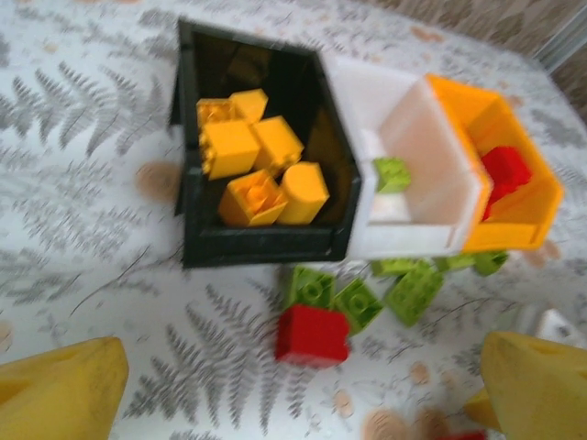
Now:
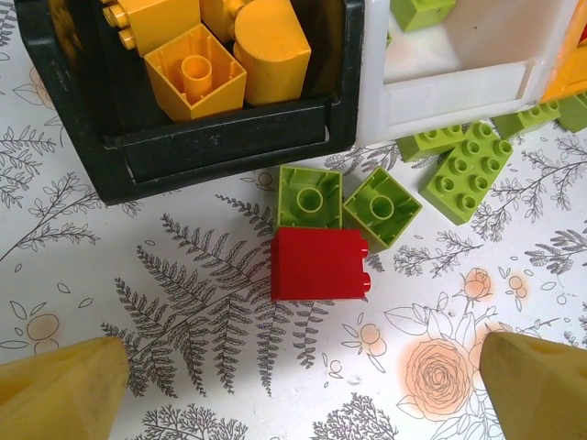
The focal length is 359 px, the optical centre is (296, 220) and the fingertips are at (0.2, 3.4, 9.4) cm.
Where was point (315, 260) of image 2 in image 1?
[315, 329]
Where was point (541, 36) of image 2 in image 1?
[459, 213]
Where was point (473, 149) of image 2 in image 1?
[419, 276]
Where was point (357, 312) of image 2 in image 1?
[334, 379]
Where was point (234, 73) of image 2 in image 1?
[279, 202]
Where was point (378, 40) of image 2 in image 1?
[367, 200]
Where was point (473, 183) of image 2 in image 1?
[418, 299]
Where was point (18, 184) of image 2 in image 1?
[112, 245]
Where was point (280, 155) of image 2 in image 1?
[298, 257]
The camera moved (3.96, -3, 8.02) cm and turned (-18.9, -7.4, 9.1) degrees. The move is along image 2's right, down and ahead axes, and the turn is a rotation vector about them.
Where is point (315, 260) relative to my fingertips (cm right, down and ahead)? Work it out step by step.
Match in image 1: (315, 329)
Lens distortion: small
With the camera's turn undone = (315, 329) rotated by (18.9, 7.4, -9.1) degrees = (368, 201)
Disparity in y = 201 − 260 = -59 px
Pixels from centre = 201 − 220 = -19 px
Depth = (focal length × move down − pixels from centre × move ahead) / disparity = (359 × (-3) − (-19) × 8.02) / (-59) = (-1077 − (-152.38)) / (-59) = -924.62 / (-59) = 15.7 cm
Right of the camera = (x − centre x) × depth / focal length = (315 − 296) × 15.7 / 359 = 0.8 cm
Down from the camera = (y − centre y) × depth / focal length = (260 − 220) × 15.7 / 359 = 1.7 cm
Offset = (right, down, depth) − fingertips = (0.8, 1.7, 15.7) − (0.2, 3.4, 9.4) = (0.6, -1.7, 6.3) cm
Is that point where the fingertips would close? no
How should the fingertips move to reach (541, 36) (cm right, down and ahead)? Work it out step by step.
Match in image 1: (459, 213)
Lens distortion: small
With the camera's turn undone = (459, 213) rotated by (18.9, 7.4, -9.1) degrees = (521, 49)
Disparity in x = 521 − 541 = -20 px
Pixels from centre = 521 − 296 = 225 px
Depth = (focal length × move right − pixels from centre × move ahead) / disparity = (359 × 3.96 − 225 × 8.02) / (-20) = (1421.64 − 1804.5) / (-20) = -382.86 / (-20) = 19.1 cm
Right of the camera ≈ 13.3 cm
Down from the camera ≈ -10.0 cm
Offset = (right, down, depth) − fingertips = (13.3, -10.0, 19.1) − (0.2, 3.4, 9.4) = (13.1, -13.4, 9.7) cm
Is that point where the fingertips would close? no
